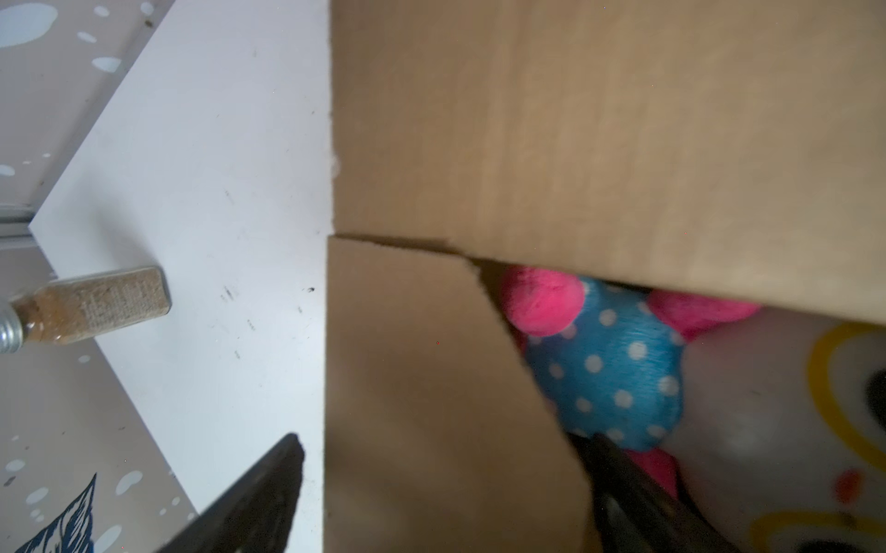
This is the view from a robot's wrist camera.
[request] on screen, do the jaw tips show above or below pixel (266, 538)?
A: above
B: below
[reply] A
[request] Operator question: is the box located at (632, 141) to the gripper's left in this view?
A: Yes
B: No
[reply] B
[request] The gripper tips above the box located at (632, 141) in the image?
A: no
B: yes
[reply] A
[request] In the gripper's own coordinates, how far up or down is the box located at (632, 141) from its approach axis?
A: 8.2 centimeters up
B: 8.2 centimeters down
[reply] A
